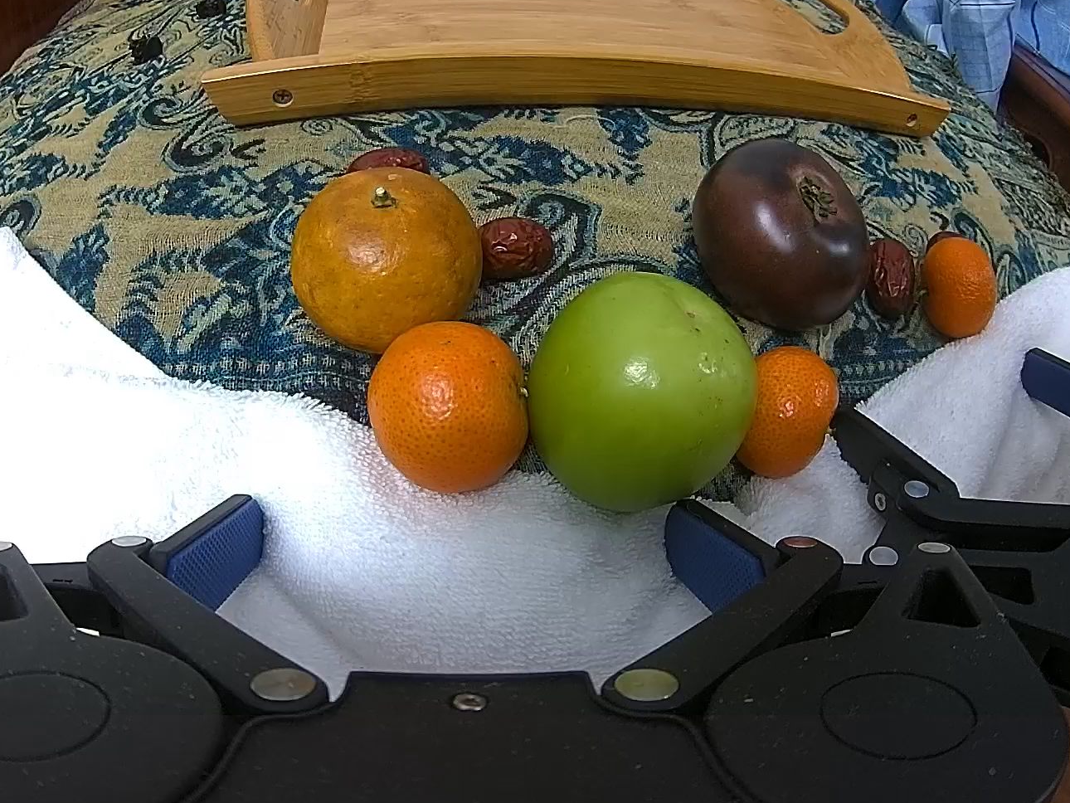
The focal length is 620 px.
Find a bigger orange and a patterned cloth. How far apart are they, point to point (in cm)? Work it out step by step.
Bigger orange: at (386, 245), depth ≈ 15.3 cm
Patterned cloth: at (160, 212), depth ≈ 21.0 cm
Gap across the image ≈ 10.0 cm
Depth gap = 21.0 - 15.3 = 5.7 cm
Straight-line distance = √(gap across the image² + depth gap²) = √(10.0² + 5.7²) = 11.5 cm
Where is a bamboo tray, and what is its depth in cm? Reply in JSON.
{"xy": [404, 13], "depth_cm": 29.6}
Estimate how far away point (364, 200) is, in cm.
15.7
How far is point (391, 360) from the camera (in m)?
0.145
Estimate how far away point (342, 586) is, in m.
0.139
